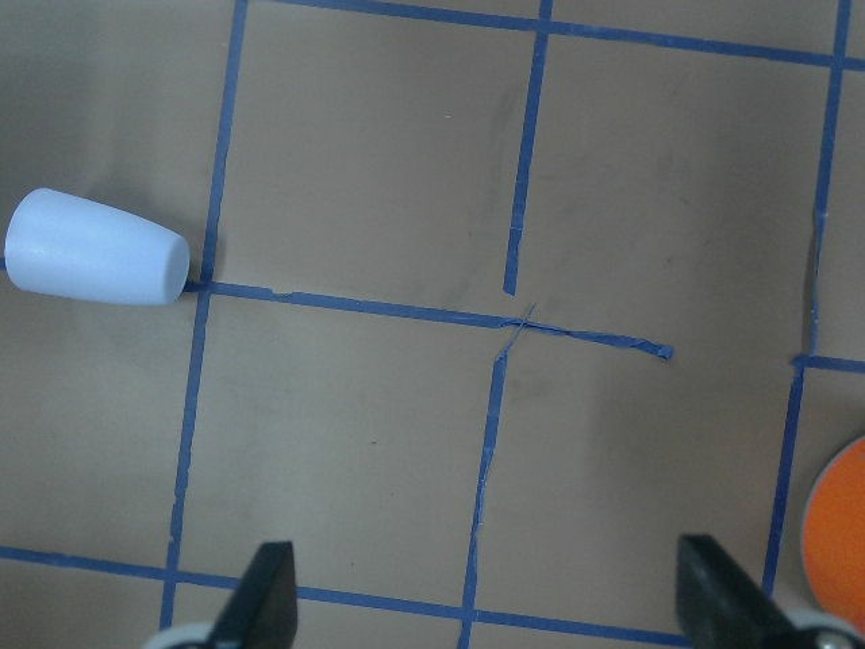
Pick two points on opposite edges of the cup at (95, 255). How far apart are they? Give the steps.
Physical size ~ 6.9 cm
Endpoints: (85, 299), (108, 207)
Size in pixels = sqrt((108 - 85)**2 + (299 - 207)**2) = 95 px
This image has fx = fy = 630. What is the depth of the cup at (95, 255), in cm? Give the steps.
Depth = focal length * physical size / size in pixels = 630 * 6.9 / 95 = 45.8 cm
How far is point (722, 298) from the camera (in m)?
0.500
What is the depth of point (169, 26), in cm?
50.3
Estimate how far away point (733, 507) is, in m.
0.504
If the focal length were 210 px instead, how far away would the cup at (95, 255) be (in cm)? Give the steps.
Depth = focal length * physical size / size in pixels = 210 * 6.9 / 95 = 15.3 cm
